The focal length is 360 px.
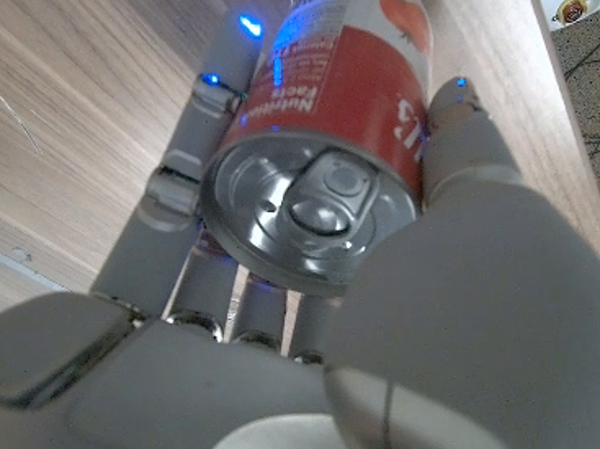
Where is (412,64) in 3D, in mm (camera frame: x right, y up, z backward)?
(33, 43, -107)

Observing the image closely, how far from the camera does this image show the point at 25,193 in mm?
257

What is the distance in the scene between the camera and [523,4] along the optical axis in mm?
134

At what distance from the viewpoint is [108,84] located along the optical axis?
19.2cm

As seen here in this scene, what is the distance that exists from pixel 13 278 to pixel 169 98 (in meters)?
0.26

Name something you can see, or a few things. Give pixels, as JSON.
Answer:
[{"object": "silver pull-tab lid", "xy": [306, 209]}]

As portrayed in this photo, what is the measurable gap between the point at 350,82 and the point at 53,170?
8.65 inches

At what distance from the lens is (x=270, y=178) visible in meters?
0.10

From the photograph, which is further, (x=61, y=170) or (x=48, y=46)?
(x=61, y=170)

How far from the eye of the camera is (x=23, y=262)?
0.32 metres

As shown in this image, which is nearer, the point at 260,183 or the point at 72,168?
the point at 260,183

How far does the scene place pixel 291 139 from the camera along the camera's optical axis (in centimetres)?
8.7

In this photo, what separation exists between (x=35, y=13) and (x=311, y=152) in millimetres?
164

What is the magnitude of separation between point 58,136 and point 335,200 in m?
0.20

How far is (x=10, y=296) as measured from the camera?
35.9 centimetres

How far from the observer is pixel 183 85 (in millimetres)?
184

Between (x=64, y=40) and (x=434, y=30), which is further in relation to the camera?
(x=64, y=40)

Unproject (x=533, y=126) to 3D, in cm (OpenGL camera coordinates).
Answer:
(10.7, 4.1, -16.1)
